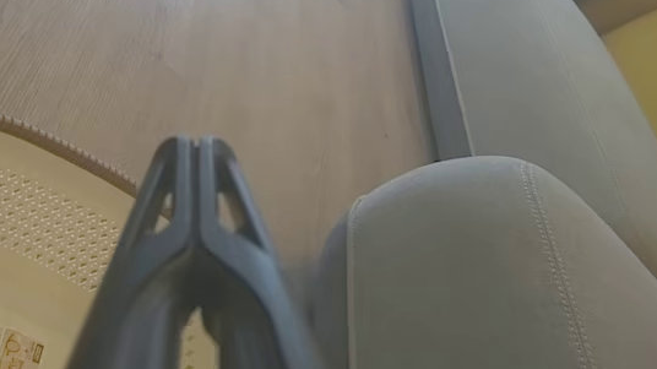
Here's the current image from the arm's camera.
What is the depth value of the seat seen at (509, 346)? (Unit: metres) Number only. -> 0.591
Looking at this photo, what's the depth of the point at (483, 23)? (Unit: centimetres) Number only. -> 147.6
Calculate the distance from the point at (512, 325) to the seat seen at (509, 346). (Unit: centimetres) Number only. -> 1.9
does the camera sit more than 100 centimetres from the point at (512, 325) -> Nope
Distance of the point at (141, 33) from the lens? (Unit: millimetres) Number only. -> 783
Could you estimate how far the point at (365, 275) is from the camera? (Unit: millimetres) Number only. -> 726
